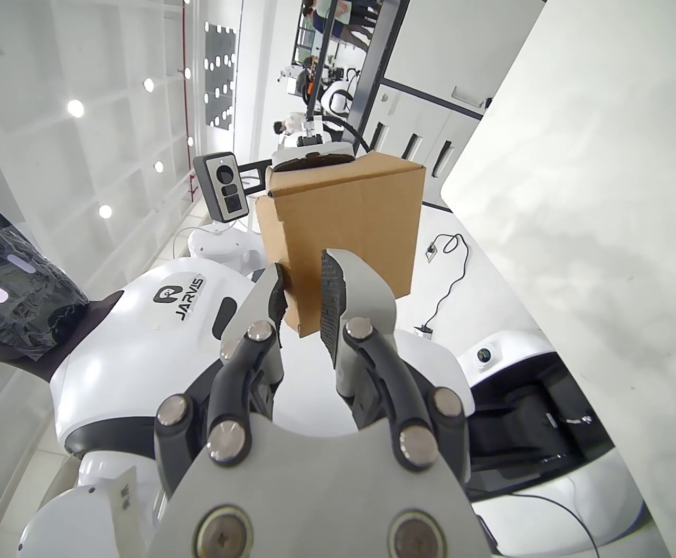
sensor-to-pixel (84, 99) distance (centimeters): 337.1
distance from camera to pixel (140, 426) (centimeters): 25.4
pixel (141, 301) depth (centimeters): 32.3
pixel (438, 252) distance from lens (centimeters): 193.7
